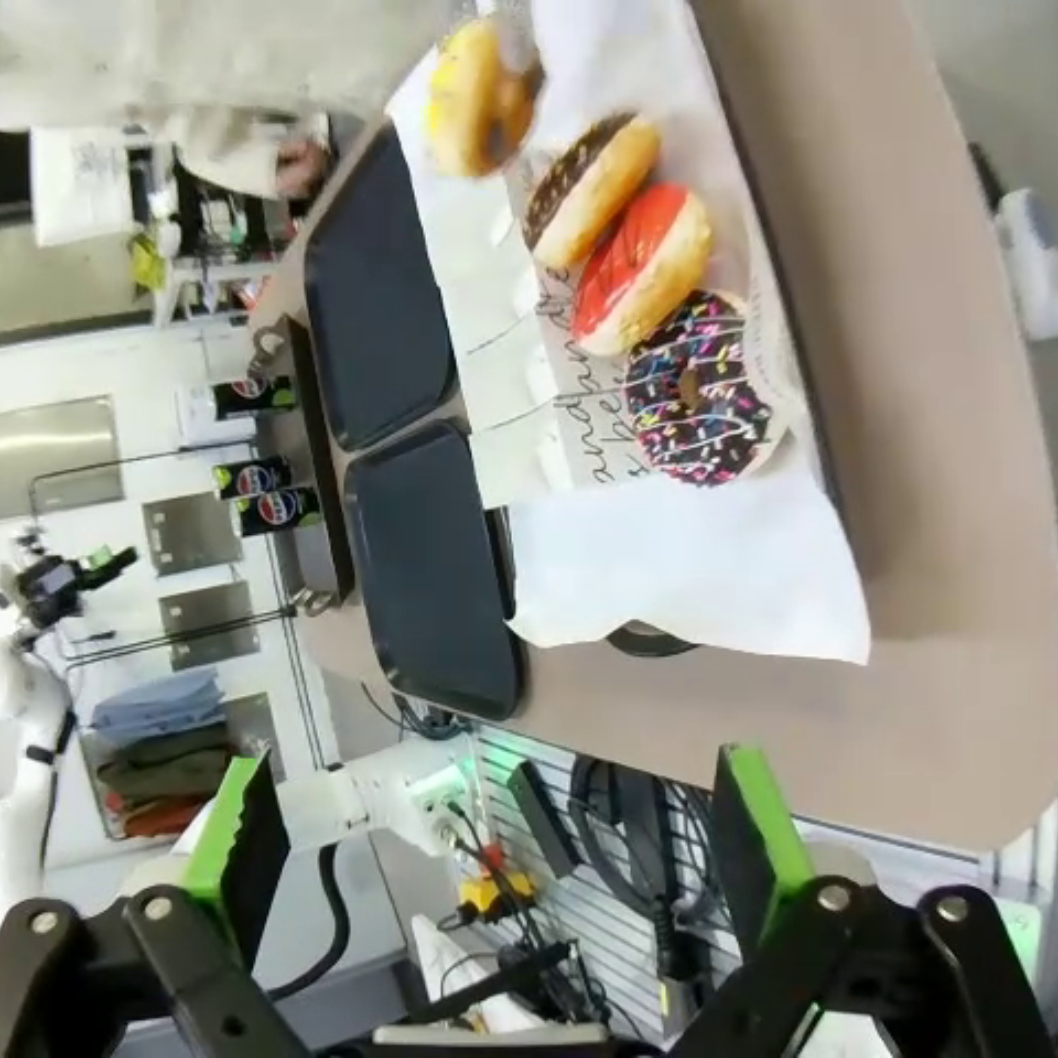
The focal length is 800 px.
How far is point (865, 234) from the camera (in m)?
0.29
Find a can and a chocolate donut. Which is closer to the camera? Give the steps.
Can: pixel (254, 474), depth ≈ 105.0 cm
Chocolate donut: pixel (699, 413), depth ≈ 34.5 cm
Compare the depths: 34.5 < 105.0
Closer: chocolate donut
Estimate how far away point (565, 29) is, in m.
0.38
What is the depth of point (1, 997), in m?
0.07
